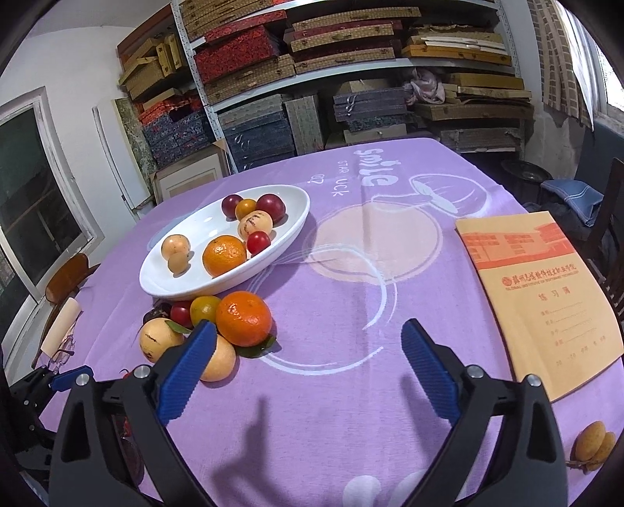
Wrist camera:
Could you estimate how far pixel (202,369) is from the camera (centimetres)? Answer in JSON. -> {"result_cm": 9.2}
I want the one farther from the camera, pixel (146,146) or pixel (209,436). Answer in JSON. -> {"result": "pixel (146,146)"}
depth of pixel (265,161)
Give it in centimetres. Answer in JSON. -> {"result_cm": 135.6}
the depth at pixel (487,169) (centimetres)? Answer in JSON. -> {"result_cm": 100.4}
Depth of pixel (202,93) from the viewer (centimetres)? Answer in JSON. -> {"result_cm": 107.0}
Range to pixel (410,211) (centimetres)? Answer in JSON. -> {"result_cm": 28.9}
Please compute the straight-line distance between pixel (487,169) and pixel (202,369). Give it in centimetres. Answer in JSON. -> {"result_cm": 149.7}
